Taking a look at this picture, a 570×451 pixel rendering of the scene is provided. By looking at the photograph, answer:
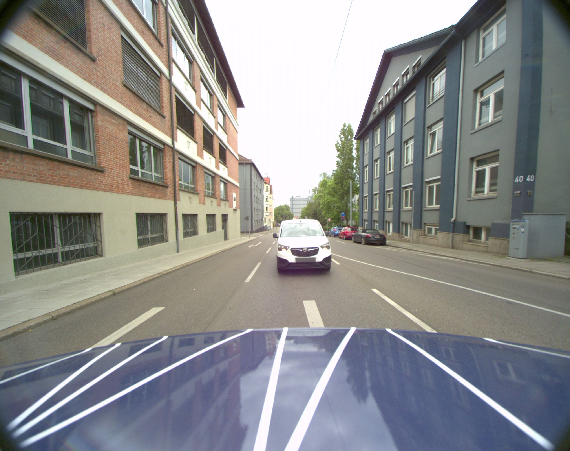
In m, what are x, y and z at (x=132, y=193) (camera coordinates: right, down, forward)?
(-6.54, -1.46, 8.51)

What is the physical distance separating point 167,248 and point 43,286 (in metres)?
5.53

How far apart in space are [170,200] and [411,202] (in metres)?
18.5

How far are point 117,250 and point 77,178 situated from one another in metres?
2.77

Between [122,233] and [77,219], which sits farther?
[122,233]

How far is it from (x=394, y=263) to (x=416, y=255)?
137 inches

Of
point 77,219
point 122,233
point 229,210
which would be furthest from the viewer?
point 229,210

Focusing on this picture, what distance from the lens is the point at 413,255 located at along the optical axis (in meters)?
11.5

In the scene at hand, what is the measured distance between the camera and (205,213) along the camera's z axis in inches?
635

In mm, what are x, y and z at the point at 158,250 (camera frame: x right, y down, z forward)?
(-6435, 1156, 10050)

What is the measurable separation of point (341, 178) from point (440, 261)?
31.3 meters

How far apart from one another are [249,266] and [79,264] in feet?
18.2

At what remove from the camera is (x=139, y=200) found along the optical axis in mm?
8822

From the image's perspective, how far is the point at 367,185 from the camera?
85.0ft

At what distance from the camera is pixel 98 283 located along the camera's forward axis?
239 inches

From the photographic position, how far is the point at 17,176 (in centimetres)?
485

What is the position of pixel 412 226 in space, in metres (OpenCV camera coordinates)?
(10.26, -0.09, 16.23)

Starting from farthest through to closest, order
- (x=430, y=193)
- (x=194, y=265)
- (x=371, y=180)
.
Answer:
(x=371, y=180) → (x=430, y=193) → (x=194, y=265)

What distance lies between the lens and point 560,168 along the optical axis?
8671mm

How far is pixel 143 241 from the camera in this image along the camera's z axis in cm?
926

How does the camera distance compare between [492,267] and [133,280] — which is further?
[492,267]

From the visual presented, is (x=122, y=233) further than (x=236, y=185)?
No

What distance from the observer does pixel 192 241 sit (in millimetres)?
13664
